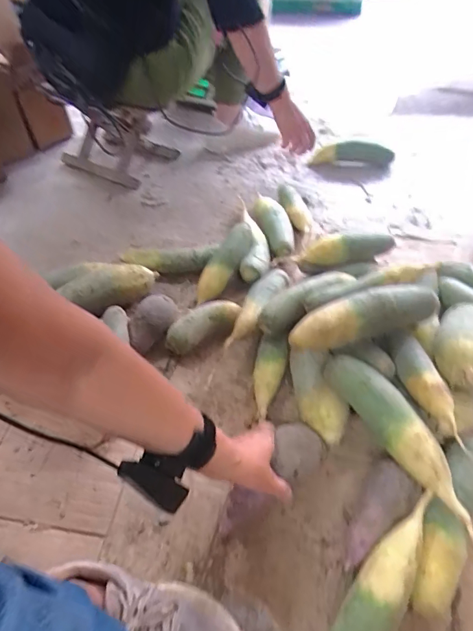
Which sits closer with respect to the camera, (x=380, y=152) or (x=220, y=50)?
(x=220, y=50)

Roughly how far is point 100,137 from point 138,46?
0.331 meters

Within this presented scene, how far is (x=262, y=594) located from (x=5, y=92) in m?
1.335

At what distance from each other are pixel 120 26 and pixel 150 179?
0.336 metres

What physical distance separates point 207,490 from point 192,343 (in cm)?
24.4

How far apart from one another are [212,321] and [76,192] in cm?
63.8

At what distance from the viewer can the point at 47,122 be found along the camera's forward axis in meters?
1.229

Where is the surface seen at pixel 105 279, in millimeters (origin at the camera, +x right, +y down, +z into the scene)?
(-240, -66, 805)

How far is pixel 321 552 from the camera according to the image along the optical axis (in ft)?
1.792

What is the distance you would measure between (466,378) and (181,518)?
42.2cm

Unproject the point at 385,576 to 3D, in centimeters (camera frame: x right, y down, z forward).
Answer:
(16.0, 27.9, 47.0)

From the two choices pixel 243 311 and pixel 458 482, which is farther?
pixel 243 311

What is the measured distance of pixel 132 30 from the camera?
0.867m

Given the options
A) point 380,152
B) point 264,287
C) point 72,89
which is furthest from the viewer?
point 380,152

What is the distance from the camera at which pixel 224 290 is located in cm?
85.8

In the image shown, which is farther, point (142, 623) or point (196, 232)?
point (196, 232)

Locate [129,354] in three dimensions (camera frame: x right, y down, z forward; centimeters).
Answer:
(-8.8, 3.2, 36.2)

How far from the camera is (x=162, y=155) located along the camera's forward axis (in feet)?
4.011

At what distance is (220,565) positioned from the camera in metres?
0.545

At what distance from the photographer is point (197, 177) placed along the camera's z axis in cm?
113.0

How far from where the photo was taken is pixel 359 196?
1.057 meters

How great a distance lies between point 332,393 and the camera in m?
0.592

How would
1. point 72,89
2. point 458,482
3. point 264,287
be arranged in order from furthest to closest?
point 72,89, point 264,287, point 458,482
